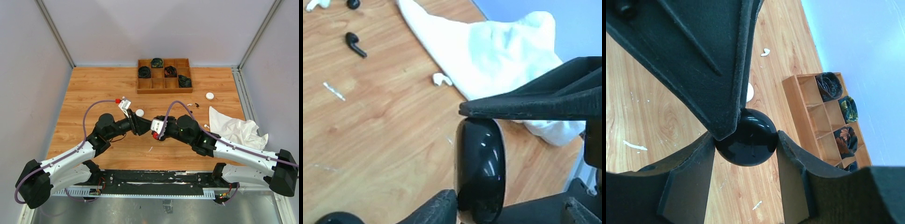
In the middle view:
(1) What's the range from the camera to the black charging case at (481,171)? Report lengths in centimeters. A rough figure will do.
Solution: ~14 cm
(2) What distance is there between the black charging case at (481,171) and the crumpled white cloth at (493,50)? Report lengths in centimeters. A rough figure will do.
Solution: ~45 cm
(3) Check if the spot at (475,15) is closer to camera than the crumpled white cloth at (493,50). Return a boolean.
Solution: false
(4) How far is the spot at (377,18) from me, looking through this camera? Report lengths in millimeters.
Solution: ~510 mm
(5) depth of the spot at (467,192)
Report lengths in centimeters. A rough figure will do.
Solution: ~14 cm
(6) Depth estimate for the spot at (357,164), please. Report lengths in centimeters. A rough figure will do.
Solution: ~37 cm
